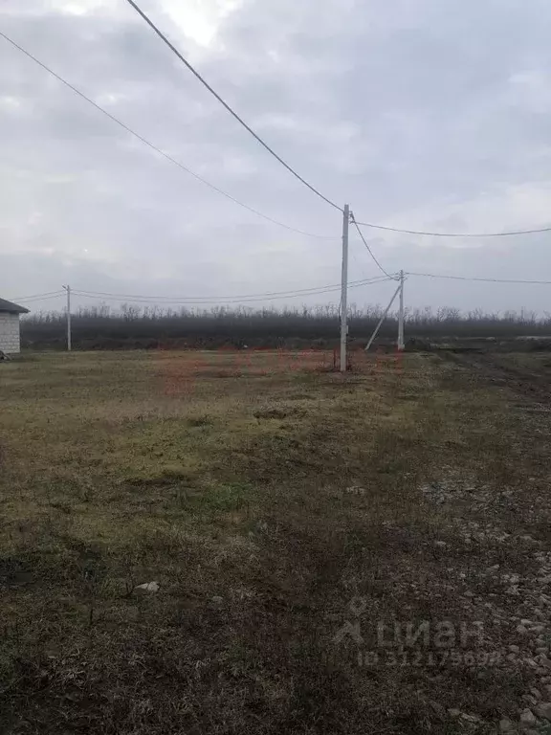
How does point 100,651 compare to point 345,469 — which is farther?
point 345,469

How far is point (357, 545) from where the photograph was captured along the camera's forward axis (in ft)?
14.5

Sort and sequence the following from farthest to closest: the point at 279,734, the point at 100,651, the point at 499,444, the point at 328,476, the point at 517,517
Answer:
the point at 499,444, the point at 328,476, the point at 517,517, the point at 100,651, the point at 279,734

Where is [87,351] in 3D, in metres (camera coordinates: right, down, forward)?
(-13.30, -1.12, 40.03)

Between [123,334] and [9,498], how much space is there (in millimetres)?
50136

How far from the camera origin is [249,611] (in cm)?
327

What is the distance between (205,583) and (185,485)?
2244 mm

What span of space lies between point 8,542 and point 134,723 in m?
2.21

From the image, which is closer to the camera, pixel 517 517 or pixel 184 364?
pixel 517 517

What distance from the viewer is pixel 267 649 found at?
2854mm

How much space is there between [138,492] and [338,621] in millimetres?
2822

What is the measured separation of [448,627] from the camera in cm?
322

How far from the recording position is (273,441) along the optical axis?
311 inches

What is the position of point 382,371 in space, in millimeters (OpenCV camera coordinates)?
(3981, 161, 21109)

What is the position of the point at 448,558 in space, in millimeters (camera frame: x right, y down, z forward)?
(1292, 1427, 4230)

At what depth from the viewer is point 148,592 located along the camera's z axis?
11.0ft

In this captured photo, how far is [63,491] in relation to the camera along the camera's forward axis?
17.6 feet

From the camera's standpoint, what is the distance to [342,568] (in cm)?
399

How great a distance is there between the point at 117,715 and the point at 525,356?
34.6 metres

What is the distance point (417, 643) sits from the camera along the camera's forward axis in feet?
9.95

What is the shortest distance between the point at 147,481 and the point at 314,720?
12.3ft

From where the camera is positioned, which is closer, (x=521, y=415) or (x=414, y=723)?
(x=414, y=723)

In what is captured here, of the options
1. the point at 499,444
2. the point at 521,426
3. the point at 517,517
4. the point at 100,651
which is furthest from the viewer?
the point at 521,426
